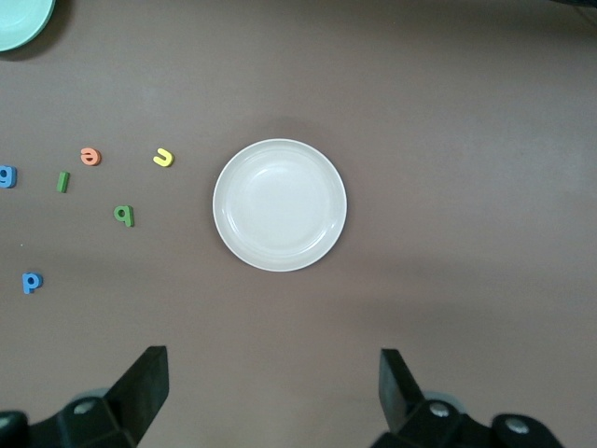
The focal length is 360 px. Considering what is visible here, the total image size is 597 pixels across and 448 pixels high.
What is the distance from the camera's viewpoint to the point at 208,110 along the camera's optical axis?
0.54 m

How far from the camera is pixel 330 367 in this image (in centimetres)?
60.5

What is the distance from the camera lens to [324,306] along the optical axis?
0.59m

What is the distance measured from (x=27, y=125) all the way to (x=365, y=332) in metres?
0.61

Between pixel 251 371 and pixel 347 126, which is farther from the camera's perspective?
pixel 251 371

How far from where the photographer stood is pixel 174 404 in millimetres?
613

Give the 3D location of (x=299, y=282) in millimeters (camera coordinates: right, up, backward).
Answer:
(-2, -91, -581)

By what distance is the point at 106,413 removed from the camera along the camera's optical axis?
10.6cm

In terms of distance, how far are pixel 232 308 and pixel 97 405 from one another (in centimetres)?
48.8

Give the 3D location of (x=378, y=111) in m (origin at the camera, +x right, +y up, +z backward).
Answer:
(0.116, 0.171, -0.541)

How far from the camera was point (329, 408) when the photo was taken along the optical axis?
616 millimetres

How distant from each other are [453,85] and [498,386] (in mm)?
505

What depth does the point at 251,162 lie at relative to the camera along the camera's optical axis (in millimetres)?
540

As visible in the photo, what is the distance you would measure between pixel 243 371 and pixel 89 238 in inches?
12.98

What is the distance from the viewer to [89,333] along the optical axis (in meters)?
0.59

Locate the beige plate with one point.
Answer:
(281, 205)

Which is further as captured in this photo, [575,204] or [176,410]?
[176,410]

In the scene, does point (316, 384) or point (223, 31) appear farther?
point (316, 384)
